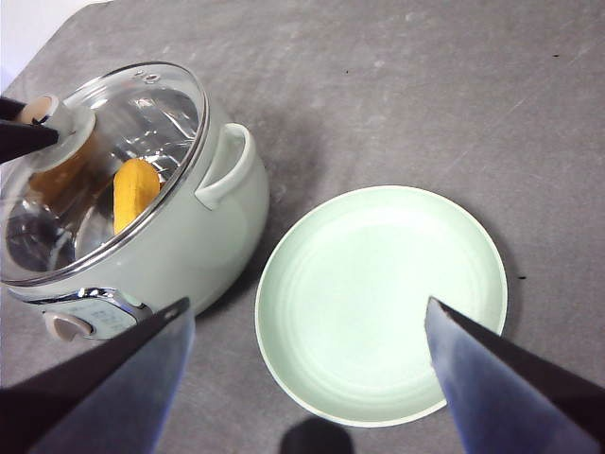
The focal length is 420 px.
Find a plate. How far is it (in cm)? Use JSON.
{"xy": [378, 303], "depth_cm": 35.2}
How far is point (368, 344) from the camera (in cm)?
33.8
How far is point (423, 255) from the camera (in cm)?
35.8
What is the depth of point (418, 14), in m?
0.54
